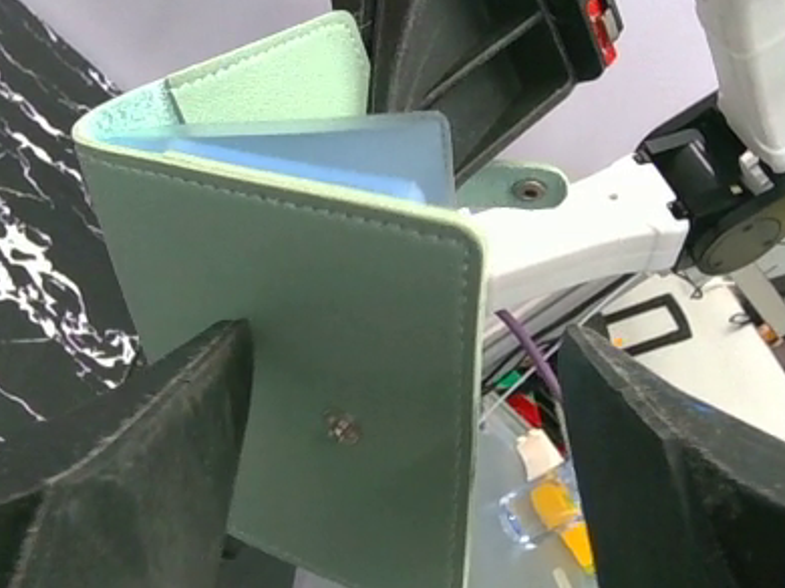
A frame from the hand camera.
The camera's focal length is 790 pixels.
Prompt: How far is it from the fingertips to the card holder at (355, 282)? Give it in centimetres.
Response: 2.9

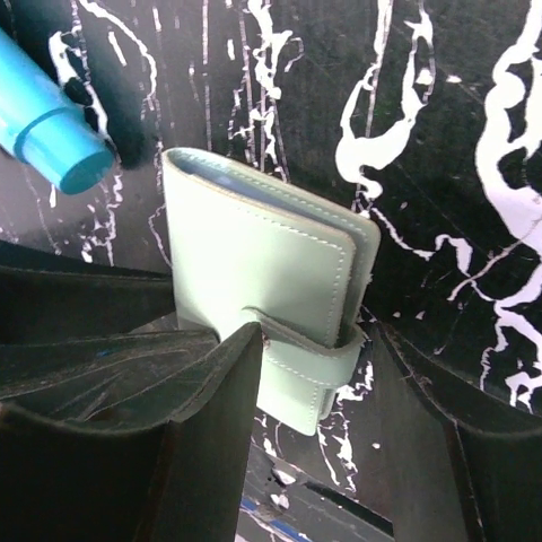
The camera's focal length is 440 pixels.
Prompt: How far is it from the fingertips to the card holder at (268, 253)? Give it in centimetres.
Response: 3.2

